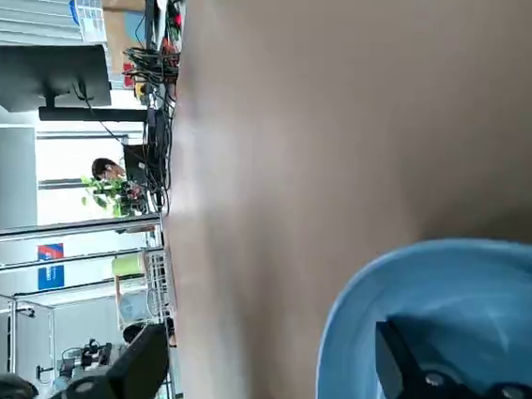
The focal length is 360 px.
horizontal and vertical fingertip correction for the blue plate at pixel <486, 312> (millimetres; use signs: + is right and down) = (+68, -25)
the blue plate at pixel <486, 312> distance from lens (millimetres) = 112
